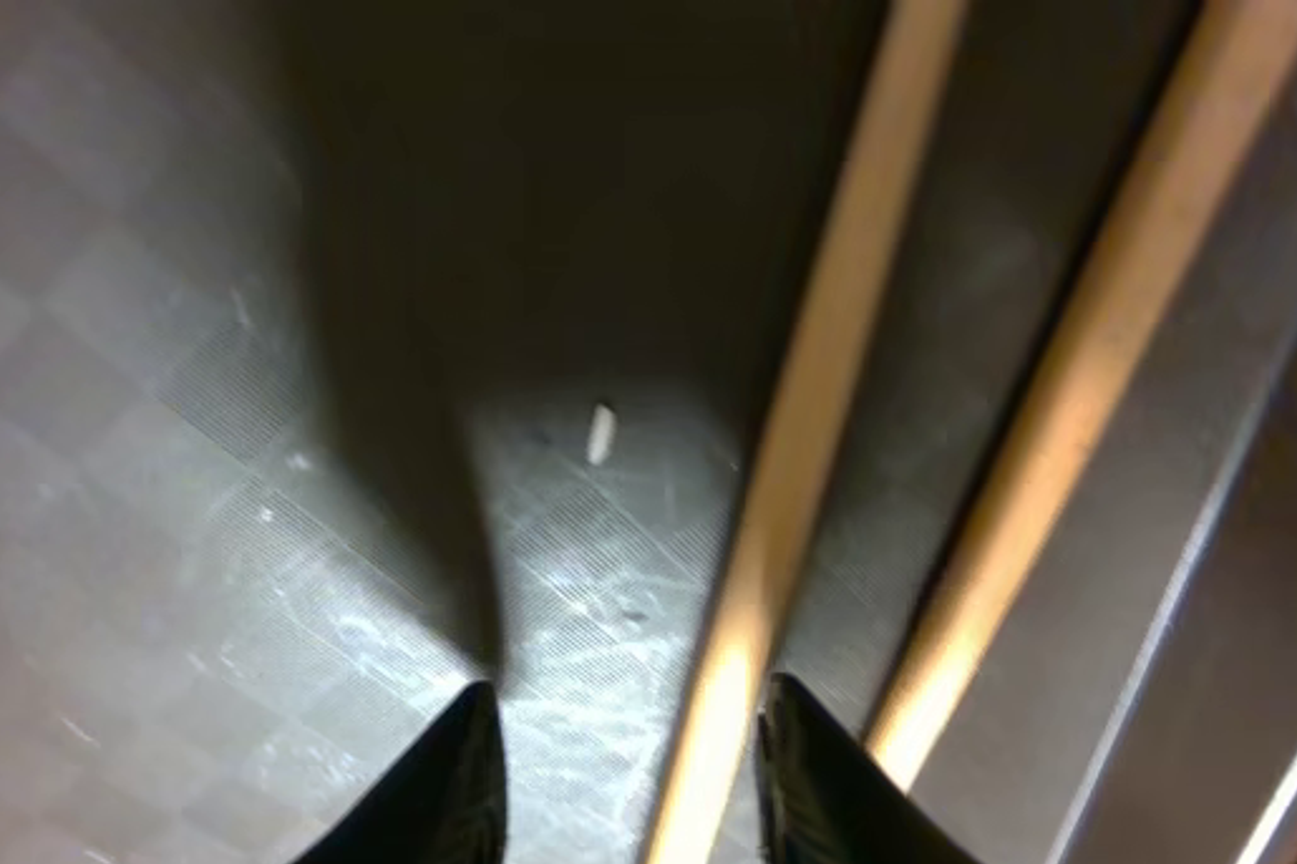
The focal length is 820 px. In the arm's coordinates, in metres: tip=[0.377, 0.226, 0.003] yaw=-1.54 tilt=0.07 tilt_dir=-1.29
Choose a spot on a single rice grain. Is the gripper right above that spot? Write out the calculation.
Single rice grain: pixel (603, 434)
Spot straight below the gripper: (611, 691)
Offset right in the image ≈ -0.001 m
Offset up in the image ≈ 0.035 m
Image right, in the arm's axes = (cos(yaw), sin(yaw)) = (cos(-1.54), sin(-1.54)) = (0.031, -1.000)
Image up, in the arm's axes = (-sin(yaw), cos(yaw)) = (1.000, 0.031)
Move = offset right · image right + offset up · image up = -0.001 · (0.031, -1.000) + 0.035 · (1.000, 0.031) = (0.035, 0.002) m
New position = tip + move = (0.377, 0.226) + (0.035, 0.002) = (0.412, 0.228) m
Length of the move = √(0.035² + 0.002²) = 0.035 m
Lined up (within 0.02 m)? 0.035 ≥ 0.02, so no
